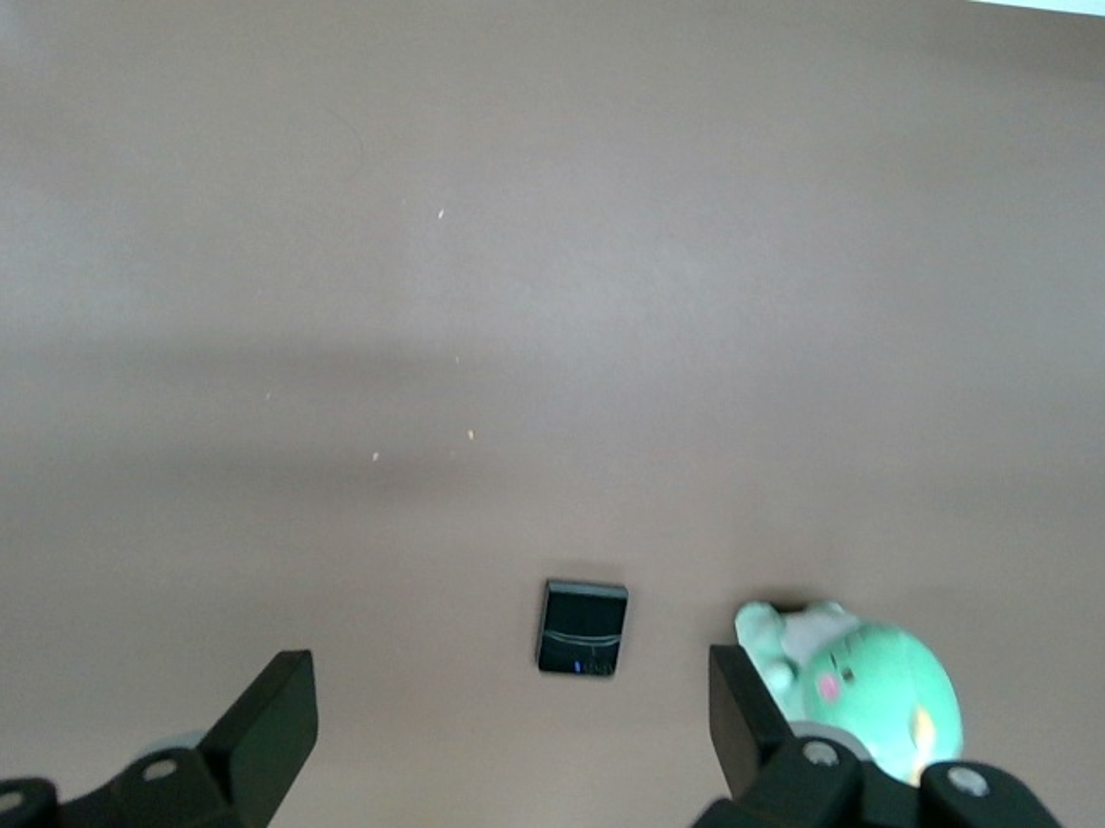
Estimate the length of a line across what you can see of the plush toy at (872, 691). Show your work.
Actual span ≈ 18.4 cm
Opposite edges: (736, 629), (960, 731)
Apparent span = √((960 − 736)² + (731 − 629)²) = 246 px
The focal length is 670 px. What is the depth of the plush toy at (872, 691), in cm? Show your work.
Distance from the camera = focal length × actual span / apparent span = 670 × 18.4 / 246 = 50.1 cm
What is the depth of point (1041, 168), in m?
0.575
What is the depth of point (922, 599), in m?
0.623
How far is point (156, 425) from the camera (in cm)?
53.5
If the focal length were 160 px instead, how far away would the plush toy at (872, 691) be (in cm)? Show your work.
Distance from the camera = focal length × actual span / apparent span = 160 × 18.4 / 246 = 12.0 cm
